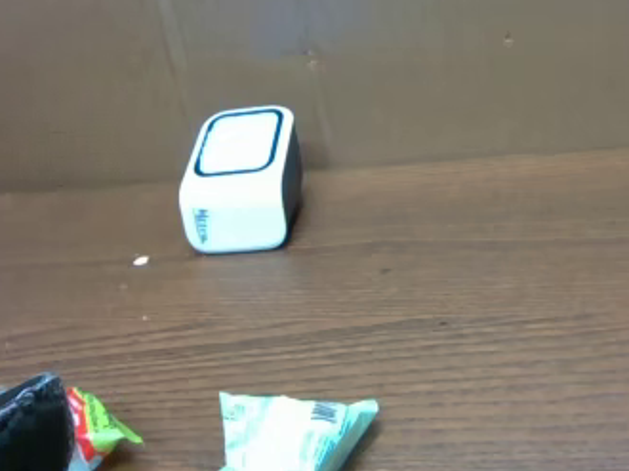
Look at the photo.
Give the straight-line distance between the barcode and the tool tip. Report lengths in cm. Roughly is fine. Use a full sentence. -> The Euclidean distance from the gripper fingertips to the barcode is 22 centimeters.
